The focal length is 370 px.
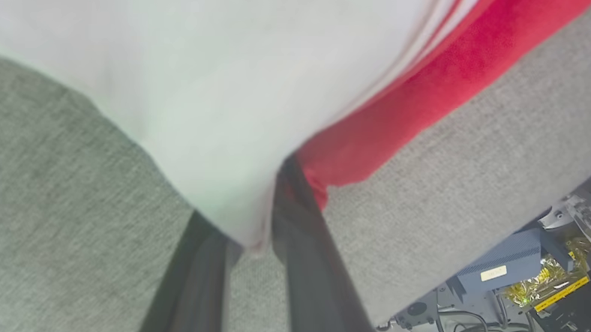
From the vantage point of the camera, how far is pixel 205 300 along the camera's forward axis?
0.210ft

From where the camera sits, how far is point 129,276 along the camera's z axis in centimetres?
11.7

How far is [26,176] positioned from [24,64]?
32 mm

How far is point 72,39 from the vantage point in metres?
0.07

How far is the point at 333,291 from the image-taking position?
0.06 metres

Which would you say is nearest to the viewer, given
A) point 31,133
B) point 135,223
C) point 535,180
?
point 31,133

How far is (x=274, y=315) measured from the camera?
0.15 m

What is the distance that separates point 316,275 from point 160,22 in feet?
0.19

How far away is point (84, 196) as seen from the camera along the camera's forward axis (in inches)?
3.83

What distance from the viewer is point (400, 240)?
13.9 cm

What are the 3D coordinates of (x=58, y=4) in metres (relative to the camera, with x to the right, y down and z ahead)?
(-0.047, -0.032, 0.067)

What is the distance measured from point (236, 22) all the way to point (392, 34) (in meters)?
0.04

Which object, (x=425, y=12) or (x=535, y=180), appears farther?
(x=535, y=180)

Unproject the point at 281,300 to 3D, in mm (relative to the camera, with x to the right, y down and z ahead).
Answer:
(-5, 50, 142)

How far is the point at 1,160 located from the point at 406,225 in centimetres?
12.5

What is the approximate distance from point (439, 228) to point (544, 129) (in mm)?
48

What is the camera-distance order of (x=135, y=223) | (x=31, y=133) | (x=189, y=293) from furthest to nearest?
(x=135, y=223) → (x=31, y=133) → (x=189, y=293)

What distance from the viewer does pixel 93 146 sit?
0.09 m

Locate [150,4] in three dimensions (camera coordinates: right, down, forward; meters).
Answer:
(-0.030, -0.033, 0.071)

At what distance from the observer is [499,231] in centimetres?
14.6

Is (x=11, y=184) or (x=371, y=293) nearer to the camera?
(x=11, y=184)

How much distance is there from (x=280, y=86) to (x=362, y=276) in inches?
3.55
